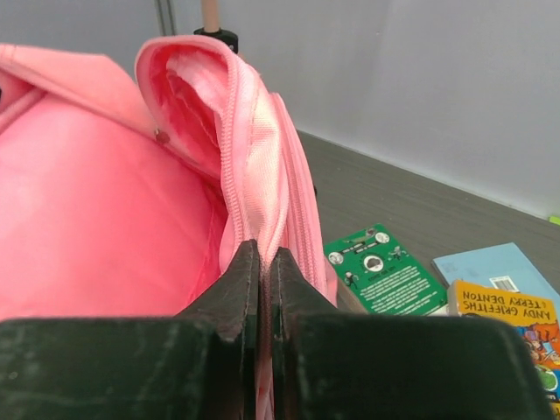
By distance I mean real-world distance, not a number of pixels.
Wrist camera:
Euclidean distance the point at <309, 245> to the point at <486, 96> - 622 mm
deeper of the point at <549, 72> and the point at <290, 292> - the point at <549, 72>
distance camera to the point at <486, 96> - 637 mm
3D distance between the point at <389, 157> and the point at <290, 292> - 742 mm
measured depth of the point at <389, 281> - 546 mm
closest between the point at <309, 245> and the point at <389, 157> - the point at <309, 245>
the point at <338, 18> depth (from camera) - 685 mm
